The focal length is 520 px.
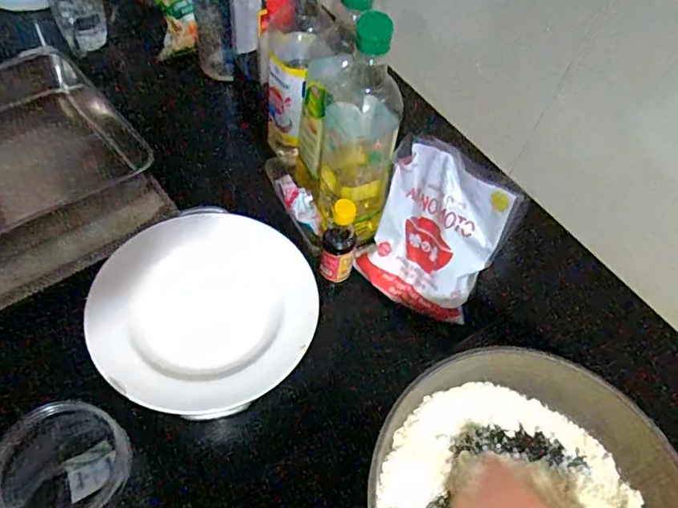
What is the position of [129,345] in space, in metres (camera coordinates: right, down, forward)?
(-0.197, 0.086, 0.491)

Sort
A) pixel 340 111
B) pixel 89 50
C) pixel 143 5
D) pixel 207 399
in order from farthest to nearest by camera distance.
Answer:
pixel 89 50
pixel 143 5
pixel 340 111
pixel 207 399

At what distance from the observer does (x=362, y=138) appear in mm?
626

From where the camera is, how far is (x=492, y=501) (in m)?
0.365

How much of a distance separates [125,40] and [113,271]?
1.797ft

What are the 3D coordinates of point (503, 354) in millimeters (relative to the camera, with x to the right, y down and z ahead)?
(139, 85, 440)

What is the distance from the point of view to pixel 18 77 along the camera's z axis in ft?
2.486

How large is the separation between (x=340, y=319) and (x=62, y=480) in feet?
1.129

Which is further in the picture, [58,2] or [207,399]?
[58,2]

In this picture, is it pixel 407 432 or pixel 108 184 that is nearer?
pixel 407 432

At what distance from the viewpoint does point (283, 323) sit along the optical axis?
0.511 metres

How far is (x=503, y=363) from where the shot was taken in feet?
1.463

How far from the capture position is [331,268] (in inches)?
24.66

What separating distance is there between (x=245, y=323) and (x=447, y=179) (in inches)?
10.49

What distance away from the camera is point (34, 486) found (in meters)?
0.490

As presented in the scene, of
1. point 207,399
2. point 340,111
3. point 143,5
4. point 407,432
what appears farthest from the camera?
point 143,5

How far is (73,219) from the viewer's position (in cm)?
64.5

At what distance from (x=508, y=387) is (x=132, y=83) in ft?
2.730

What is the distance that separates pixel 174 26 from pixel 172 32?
0.037 feet

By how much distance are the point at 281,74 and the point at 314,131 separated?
0.311 feet

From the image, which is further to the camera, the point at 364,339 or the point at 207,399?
the point at 364,339

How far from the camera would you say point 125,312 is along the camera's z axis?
516 millimetres

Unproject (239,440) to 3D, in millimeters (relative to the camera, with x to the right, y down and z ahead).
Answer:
(-113, 210, 590)
